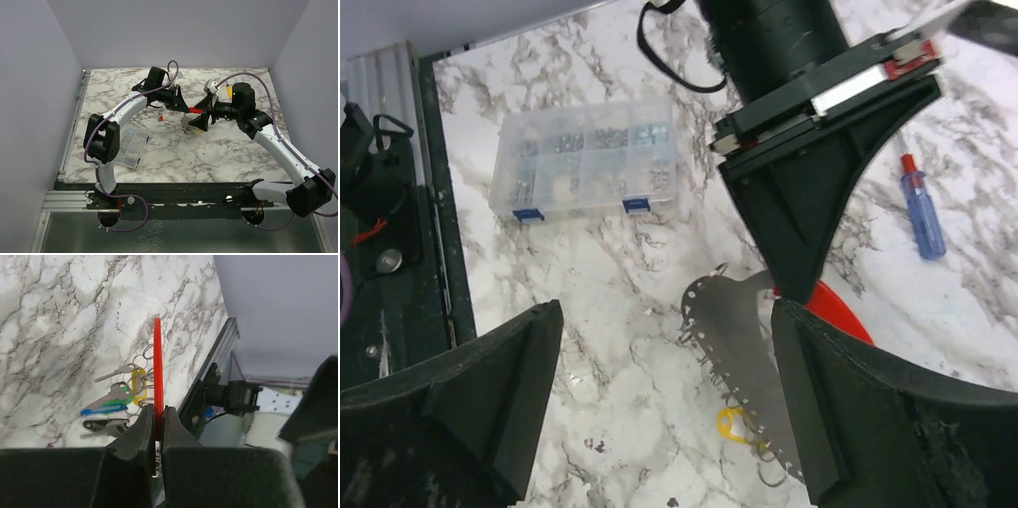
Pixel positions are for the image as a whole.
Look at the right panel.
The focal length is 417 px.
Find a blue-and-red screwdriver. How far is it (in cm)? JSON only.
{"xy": [921, 217], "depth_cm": 42.2}
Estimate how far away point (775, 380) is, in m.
0.241
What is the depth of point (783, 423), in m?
0.249
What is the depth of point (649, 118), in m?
0.474
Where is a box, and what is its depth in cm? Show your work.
Position in the image: (584, 160)
Edge pixels: (494, 170), (675, 149)
Span in pixels = sqrt((675 - 494)**2 + (170 - 149)**2) = 182 px
Physical span ~ 20.2 cm
Depth = focal length * physical span / span in pixels = 417 * 20.2 / 182 = 46.3 cm
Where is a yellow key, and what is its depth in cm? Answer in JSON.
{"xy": [732, 423], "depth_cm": 37.2}
